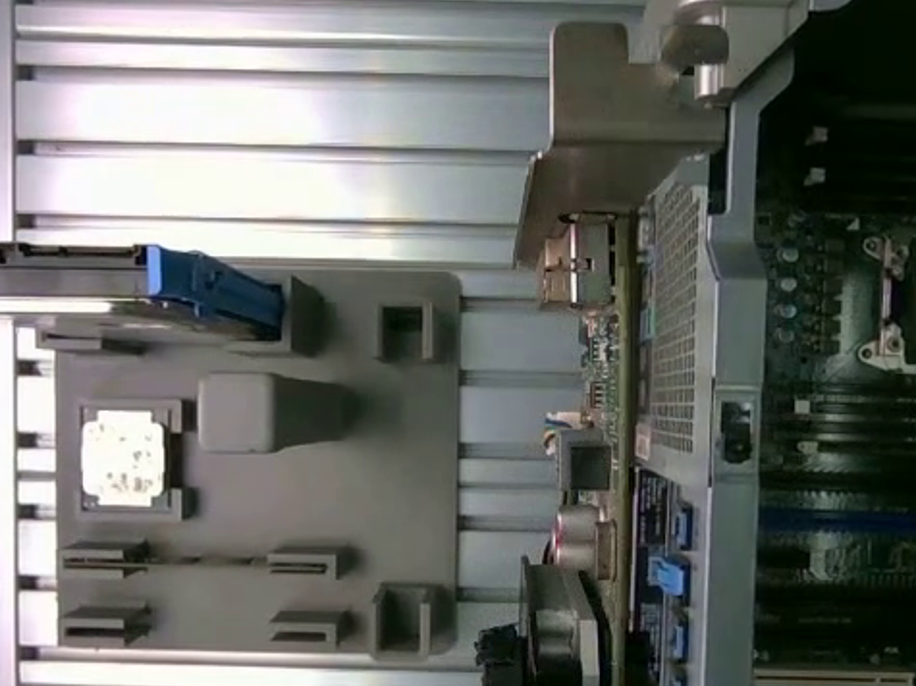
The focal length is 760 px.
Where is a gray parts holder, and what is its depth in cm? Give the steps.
Location: (257, 494)
Edges: (59, 458), (456, 465)
Span in pixels = √((456 - 59)² + (465 - 458)²) = 397 px
Actual span ≈ 21.6 cm
Depth = focal length × actual span / span in pixels = 760 × 21.6 / 397 = 41.4 cm
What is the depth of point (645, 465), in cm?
37.9
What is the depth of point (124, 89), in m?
0.408
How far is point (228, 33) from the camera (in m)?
0.407
